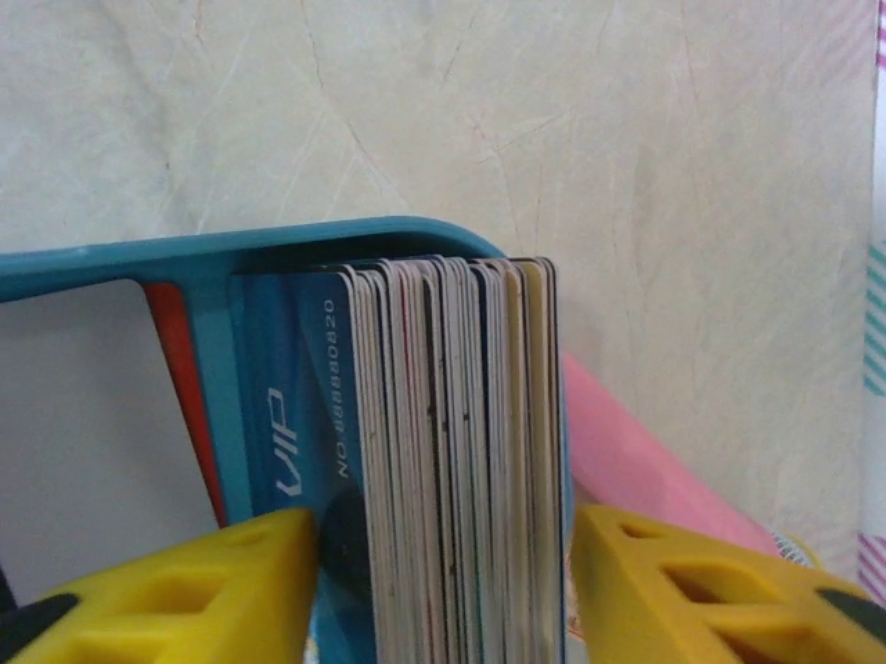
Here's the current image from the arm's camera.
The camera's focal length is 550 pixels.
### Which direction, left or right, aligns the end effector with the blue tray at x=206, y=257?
left

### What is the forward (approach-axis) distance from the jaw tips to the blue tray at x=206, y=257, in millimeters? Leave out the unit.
42

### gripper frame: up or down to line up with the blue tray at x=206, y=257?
up

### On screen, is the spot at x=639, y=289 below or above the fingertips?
above

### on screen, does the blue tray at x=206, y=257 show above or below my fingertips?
above

